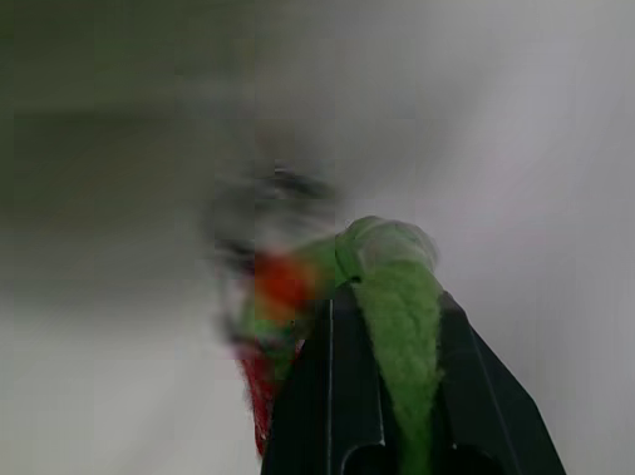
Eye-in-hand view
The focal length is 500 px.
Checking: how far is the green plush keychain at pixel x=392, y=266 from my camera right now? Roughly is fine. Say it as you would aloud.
eight centimetres
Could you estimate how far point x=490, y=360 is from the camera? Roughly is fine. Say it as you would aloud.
seven centimetres
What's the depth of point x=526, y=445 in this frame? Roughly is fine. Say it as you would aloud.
six centimetres
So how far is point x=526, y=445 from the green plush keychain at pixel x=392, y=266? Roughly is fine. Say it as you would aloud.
three centimetres
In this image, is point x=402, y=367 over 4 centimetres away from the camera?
yes
